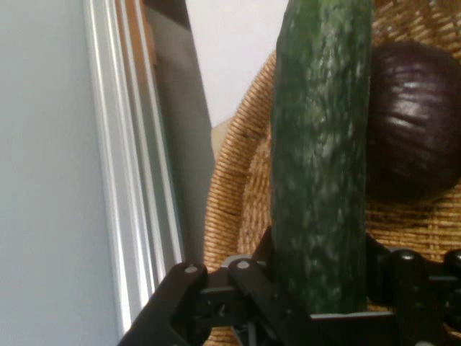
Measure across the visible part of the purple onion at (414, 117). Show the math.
Physical size ≈ 7.5 cm
Opposite edges: (414, 42), (414, 199)
Apparent size = 199 − 42 = 157 px
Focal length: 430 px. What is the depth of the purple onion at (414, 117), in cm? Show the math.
Depth = focal length × physical size / apparent size = 430 × 7.5 / 157 = 20.5 cm
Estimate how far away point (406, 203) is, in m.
0.22
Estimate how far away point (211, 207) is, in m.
0.26
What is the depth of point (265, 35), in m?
0.32
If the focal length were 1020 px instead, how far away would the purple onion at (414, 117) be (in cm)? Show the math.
Depth = focal length × physical size / apparent size = 1020 × 7.5 / 157 = 48.7 cm
